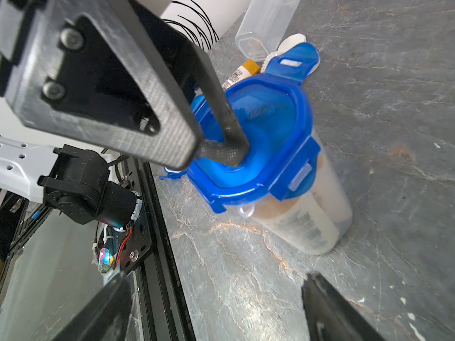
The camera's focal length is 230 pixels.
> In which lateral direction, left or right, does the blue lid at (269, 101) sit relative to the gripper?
Right.
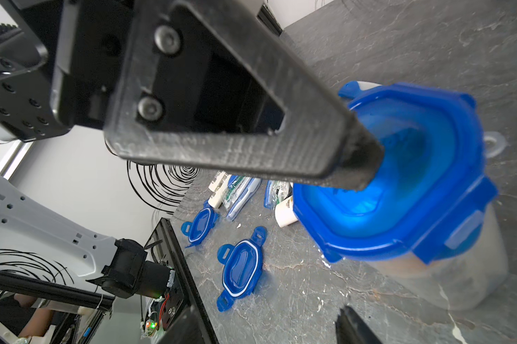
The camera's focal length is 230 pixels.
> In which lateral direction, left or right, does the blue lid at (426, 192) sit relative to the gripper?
Right.
